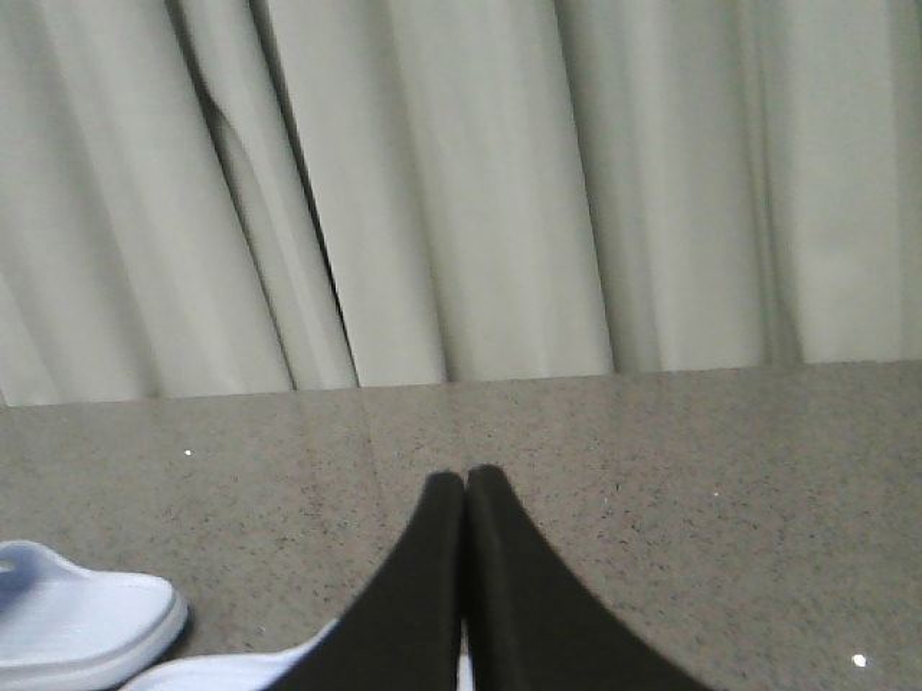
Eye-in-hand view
the slipper at pixel (81, 629) in-plane gripper correction: 9.2 in left / 10.1 in down
